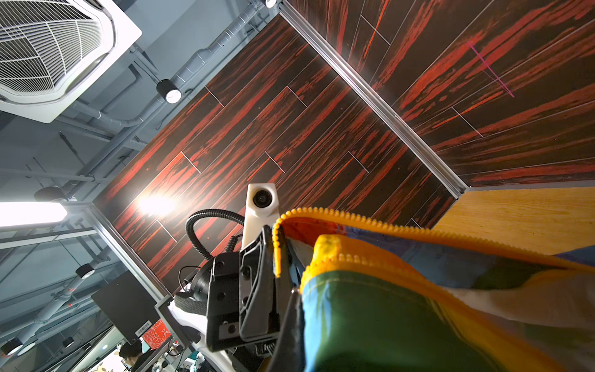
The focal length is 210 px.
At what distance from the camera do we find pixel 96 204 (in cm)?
77.8

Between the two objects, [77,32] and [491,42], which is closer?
[491,42]

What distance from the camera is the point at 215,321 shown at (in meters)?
0.167

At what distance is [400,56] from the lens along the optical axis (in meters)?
0.564

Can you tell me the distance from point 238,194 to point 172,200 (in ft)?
0.816

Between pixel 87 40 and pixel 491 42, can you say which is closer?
pixel 491 42

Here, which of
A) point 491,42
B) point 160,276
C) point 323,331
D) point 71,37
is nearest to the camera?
point 323,331

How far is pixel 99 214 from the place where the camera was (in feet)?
2.510

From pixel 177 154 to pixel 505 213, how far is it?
1037 millimetres

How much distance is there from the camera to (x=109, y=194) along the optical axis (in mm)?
780

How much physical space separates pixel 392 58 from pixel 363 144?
0.939ft

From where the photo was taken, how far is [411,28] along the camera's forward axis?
484 mm

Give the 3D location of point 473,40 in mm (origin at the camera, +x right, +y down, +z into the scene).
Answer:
(331, -261, 403)

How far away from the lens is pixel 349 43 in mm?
687

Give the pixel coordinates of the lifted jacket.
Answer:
[370, 315]

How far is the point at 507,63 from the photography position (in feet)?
1.268

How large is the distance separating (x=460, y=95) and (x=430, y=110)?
0.114 m

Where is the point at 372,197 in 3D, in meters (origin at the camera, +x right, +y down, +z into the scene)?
(0.264, 0.049, 0.789)
